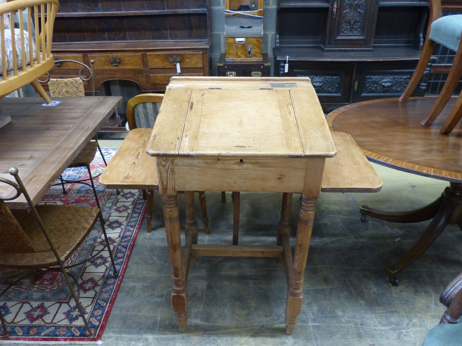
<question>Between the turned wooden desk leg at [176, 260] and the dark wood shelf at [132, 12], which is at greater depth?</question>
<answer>The dark wood shelf is further away.</answer>
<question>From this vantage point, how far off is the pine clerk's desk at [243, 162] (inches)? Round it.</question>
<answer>Estimated at 66 inches.</answer>
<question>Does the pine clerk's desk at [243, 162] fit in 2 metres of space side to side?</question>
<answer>yep</answer>
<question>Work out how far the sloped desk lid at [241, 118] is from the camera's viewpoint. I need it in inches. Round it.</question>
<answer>I'd estimate 71 inches.</answer>
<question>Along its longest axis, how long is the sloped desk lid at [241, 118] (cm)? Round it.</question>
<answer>That's around 65 centimetres.</answer>
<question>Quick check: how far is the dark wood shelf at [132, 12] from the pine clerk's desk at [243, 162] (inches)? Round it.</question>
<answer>I get 95 inches.</answer>
